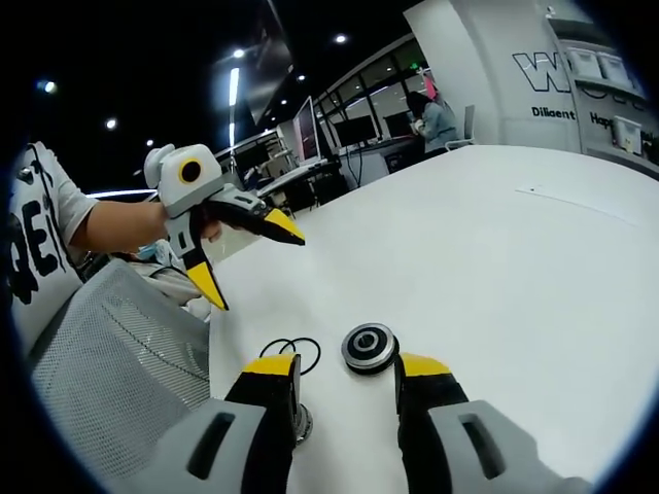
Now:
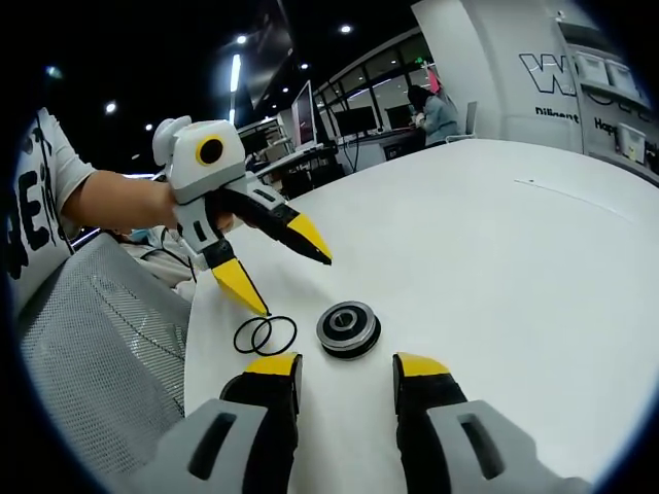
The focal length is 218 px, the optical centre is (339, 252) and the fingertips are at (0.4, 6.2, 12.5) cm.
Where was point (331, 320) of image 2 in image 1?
[354, 341]
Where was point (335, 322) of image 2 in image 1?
[358, 343]
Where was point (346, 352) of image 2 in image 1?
[368, 369]
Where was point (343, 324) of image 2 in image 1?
[366, 345]
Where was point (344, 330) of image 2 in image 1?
[367, 351]
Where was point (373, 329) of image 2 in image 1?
[392, 348]
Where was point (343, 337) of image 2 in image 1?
[366, 356]
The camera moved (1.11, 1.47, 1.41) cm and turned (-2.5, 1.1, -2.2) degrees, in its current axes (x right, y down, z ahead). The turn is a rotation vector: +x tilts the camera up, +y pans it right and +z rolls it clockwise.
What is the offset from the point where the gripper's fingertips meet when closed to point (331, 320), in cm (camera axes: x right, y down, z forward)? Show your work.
Match in image 1: (354, 341)
Lens distortion: too large to triangulate
Depth by eye ≈ 14.6 cm
Right of the camera ≈ -0.6 cm
Down from the camera ≈ 4.8 cm
Offset = (right, down, depth) - fingertips = (-0.6, 4.8, 14.6) - (0.4, 6.2, 12.5) = (-1.0, -1.4, 2.1) cm
Between the fingers? no
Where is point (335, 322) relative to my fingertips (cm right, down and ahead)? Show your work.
Match in image 1: (358, 343)
Lens distortion: too large to triangulate
Depth by eye ≈ 14.4 cm
Right of the camera ≈ -0.3 cm
Down from the camera ≈ 4.8 cm
Offset = (right, down, depth) - fingertips = (-0.3, 4.8, 14.4) - (0.4, 6.2, 12.5) = (-0.7, -1.4, 1.9) cm
Between the fingers? no
